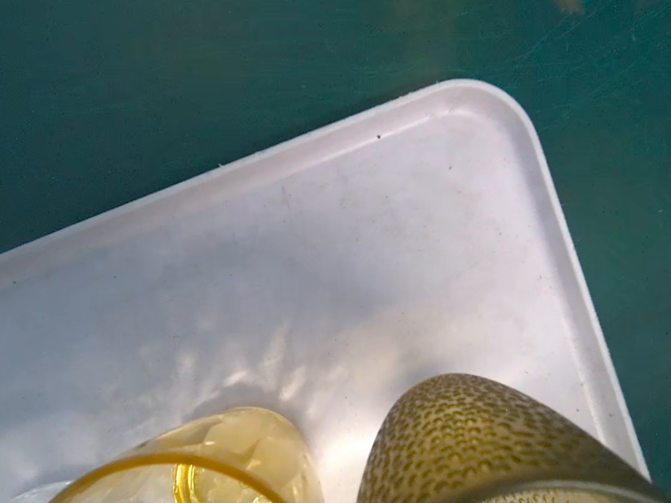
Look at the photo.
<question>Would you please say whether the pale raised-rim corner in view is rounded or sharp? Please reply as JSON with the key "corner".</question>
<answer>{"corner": "rounded"}</answer>
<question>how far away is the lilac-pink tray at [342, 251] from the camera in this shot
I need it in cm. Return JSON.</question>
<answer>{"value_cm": 18.7}</answer>
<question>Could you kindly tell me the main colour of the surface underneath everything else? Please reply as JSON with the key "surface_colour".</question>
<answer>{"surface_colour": "dark green"}</answer>
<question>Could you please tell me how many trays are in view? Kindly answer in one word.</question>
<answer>One</answer>
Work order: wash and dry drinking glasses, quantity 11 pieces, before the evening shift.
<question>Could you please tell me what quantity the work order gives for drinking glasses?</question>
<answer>The work order gives a quantity of 11 pieces.</answer>
